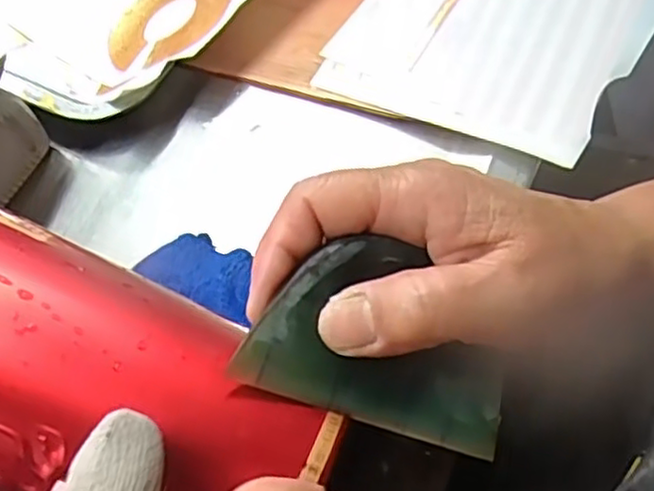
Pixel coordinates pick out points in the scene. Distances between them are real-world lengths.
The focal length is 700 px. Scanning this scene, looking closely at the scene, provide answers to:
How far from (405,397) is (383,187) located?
0.218 ft

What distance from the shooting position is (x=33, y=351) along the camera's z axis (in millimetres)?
219

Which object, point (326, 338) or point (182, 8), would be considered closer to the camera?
point (326, 338)

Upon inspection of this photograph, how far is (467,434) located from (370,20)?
10.70 inches

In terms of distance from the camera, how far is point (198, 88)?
409 millimetres

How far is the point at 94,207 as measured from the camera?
38.1 cm

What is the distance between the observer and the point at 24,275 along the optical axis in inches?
9.00

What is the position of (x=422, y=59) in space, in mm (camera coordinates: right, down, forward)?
(52, -102, 384)

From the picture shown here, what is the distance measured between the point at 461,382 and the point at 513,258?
48 mm

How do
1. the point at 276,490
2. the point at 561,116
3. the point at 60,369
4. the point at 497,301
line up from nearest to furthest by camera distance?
the point at 276,490 → the point at 497,301 → the point at 60,369 → the point at 561,116

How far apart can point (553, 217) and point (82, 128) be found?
279 mm

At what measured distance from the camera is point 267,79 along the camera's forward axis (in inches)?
15.90

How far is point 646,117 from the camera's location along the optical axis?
0.946 meters

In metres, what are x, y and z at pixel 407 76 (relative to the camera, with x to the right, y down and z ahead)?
(0.044, -0.093, 0.384)

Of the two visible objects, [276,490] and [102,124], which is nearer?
[276,490]

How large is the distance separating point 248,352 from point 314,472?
0.127 feet

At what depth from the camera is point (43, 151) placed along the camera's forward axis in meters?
0.388

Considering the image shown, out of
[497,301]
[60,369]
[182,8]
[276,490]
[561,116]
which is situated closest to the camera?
[276,490]

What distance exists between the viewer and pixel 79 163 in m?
0.398

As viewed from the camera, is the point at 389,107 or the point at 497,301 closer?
the point at 497,301

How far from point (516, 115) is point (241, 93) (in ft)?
0.517

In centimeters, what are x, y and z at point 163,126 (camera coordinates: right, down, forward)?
(-9.6, -6.9, 40.9)

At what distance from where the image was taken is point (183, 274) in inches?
11.89
